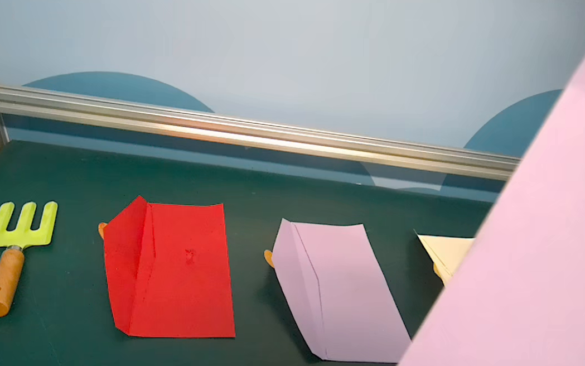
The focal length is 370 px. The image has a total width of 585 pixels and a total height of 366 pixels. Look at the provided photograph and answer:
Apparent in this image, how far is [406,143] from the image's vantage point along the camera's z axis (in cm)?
63.3

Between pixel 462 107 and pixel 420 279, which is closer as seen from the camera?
pixel 420 279

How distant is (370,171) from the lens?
0.660 metres

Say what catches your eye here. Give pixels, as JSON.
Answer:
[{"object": "lilac paper", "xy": [578, 284]}]

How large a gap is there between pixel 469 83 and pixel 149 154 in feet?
1.644

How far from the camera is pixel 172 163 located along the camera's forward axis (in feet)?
1.913

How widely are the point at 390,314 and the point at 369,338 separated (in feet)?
0.155

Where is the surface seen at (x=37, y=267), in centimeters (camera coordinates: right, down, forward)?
(-28.5, 8.7, 37.3)

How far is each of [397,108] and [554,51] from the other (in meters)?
0.210

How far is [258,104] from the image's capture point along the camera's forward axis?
606 millimetres

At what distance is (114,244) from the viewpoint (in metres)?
0.386

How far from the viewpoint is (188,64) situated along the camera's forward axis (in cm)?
56.2

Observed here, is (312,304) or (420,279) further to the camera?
(420,279)

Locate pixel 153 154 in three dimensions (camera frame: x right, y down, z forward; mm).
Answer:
(-230, -41, 597)

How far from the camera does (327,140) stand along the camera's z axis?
604 mm

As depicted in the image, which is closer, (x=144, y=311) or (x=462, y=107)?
(x=144, y=311)

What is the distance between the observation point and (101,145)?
58.0cm

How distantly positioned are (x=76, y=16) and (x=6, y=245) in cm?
30.5
